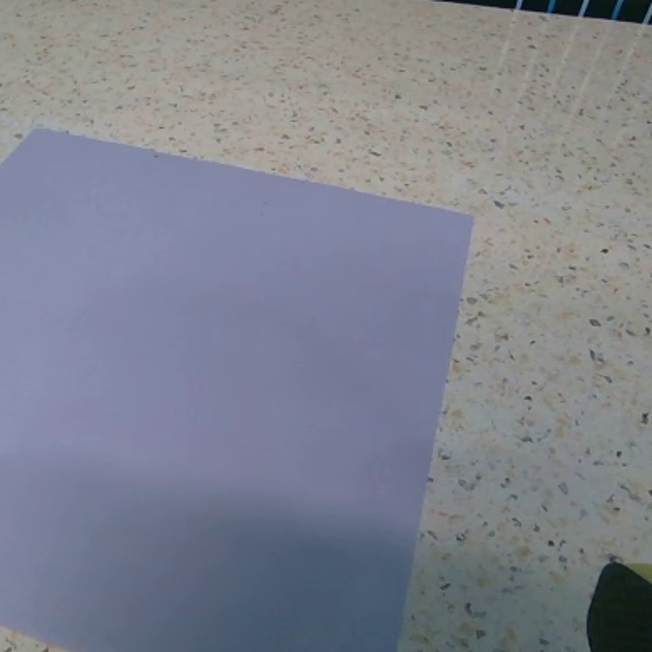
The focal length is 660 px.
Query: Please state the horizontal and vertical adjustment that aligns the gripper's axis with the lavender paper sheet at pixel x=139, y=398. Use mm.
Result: 41 to the left / 31 down
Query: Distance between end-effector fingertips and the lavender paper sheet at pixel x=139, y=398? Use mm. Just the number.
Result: 121
